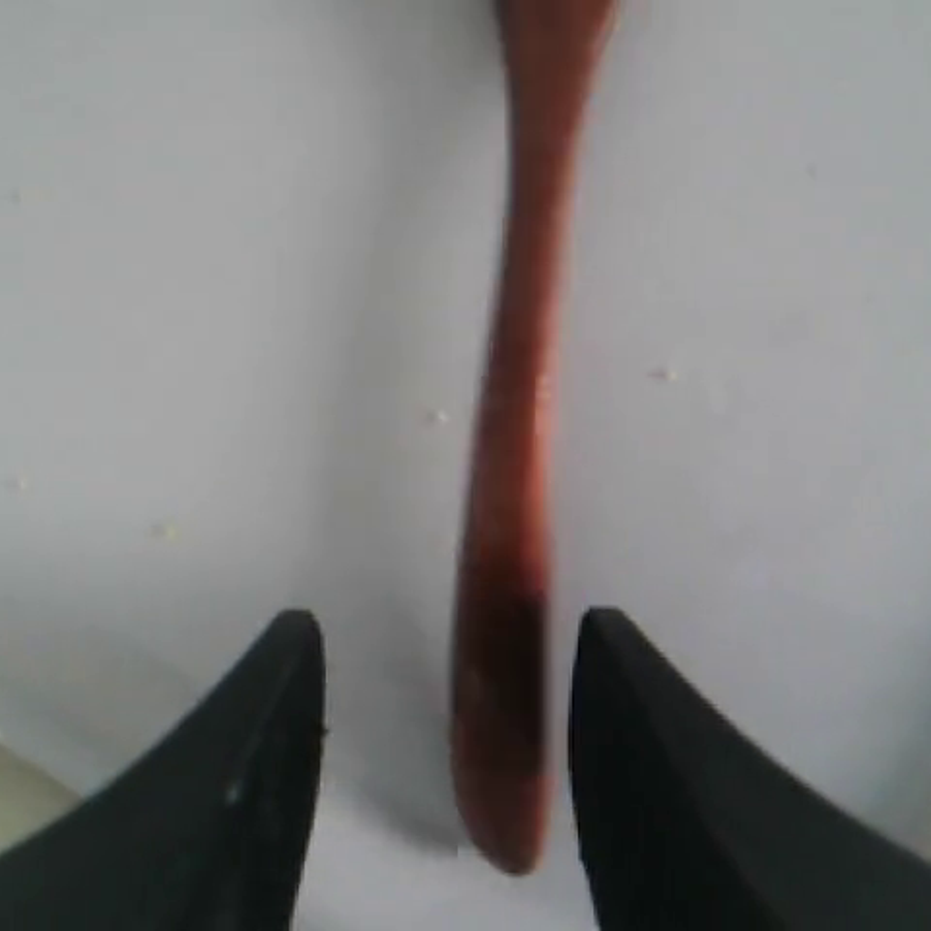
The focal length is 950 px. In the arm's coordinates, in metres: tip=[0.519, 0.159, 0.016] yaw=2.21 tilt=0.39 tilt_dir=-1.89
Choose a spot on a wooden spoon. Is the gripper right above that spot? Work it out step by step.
Wooden spoon: at (549, 37)
Where the gripper would land: (465, 657)
Error right in the picture ~ 0.008 m
Error up in the picture ~ 0.086 m
Picture right, in the arm's axes = (cos(yaw), sin(yaw)) = (cos(2.21), sin(2.21)) = (-0.597, 0.803)
Picture up, in the arm's axes = (-sin(yaw), cos(yaw)) = (-0.803, -0.597)
Move = error right * picture right + error up * picture up = 0.008 * (-0.597, 0.803) + 0.086 * (-0.803, -0.597) = (-0.074, -0.045) m
Target = tip + move = (0.519, 0.159) + (-0.074, -0.045) = (0.445, 0.114) m
Length of the move = sqrt((-0.074)**2 + (-0.045)**2) = 0.087 m
Lined up (within 0.02 m)? 0.087 >= 0.02, so no
